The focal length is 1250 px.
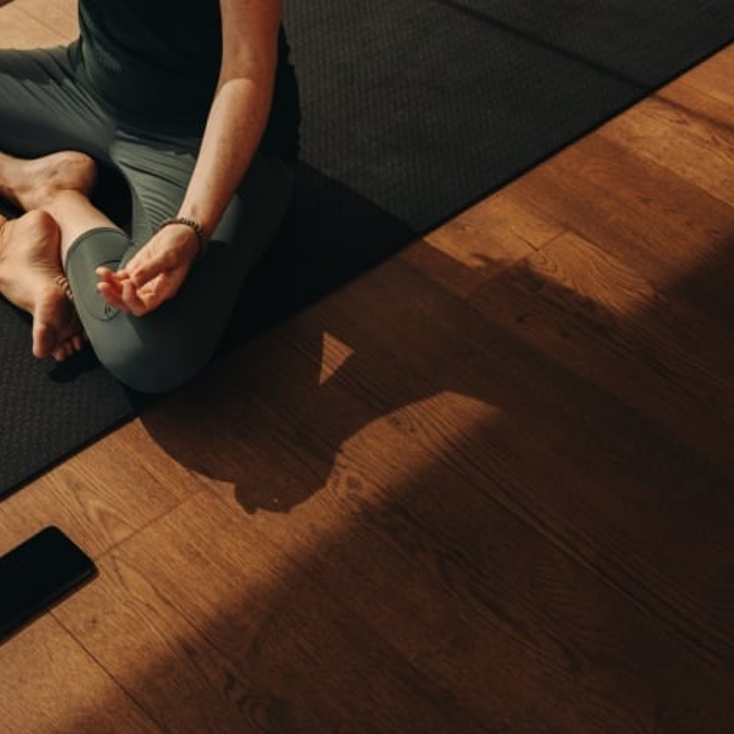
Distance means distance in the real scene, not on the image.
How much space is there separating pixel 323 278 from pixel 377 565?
1.90 feet

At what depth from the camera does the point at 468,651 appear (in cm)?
158

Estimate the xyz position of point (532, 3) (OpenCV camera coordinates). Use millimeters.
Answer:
(365, -801, 2761)

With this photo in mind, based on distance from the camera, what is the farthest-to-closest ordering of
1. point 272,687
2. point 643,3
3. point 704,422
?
point 643,3, point 704,422, point 272,687

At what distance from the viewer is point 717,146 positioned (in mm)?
2417

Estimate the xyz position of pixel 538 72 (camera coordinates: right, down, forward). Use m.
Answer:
(0.35, -0.60, 2.56)

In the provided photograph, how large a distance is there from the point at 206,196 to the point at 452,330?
49 cm

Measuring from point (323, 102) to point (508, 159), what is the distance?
1.28 ft

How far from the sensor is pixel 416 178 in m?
2.29

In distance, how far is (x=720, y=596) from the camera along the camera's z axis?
1.66 metres

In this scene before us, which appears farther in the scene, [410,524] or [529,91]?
[529,91]

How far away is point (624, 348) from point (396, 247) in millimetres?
426

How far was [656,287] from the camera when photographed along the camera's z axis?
6.93 ft

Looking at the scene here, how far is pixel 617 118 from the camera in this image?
2.47m

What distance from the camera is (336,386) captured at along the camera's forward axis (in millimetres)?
1909

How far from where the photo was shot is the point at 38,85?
6.86ft

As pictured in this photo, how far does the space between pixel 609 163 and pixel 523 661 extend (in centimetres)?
112

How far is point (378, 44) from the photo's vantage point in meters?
2.61

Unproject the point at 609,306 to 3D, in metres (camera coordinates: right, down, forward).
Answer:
(0.40, -0.10, 2.07)

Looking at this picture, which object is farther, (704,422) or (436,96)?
(436,96)

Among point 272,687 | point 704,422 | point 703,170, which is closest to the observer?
point 272,687

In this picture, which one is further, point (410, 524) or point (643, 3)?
point (643, 3)

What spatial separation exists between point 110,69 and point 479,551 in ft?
3.07
